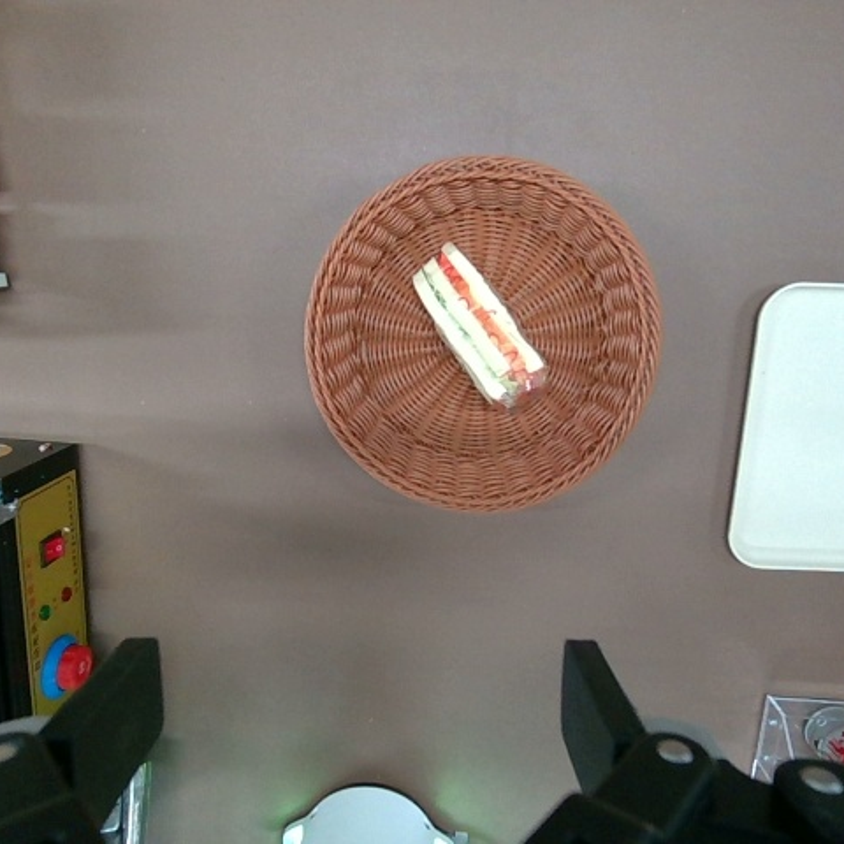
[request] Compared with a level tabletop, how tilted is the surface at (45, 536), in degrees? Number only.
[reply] 88
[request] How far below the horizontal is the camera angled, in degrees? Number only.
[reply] 77
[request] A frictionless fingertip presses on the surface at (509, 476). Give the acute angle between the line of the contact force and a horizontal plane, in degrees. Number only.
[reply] 42
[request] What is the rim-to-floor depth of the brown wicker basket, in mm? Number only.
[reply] 47
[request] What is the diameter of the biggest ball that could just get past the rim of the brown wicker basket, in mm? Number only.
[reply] 275
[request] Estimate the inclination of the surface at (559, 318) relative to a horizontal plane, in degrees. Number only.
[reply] 1
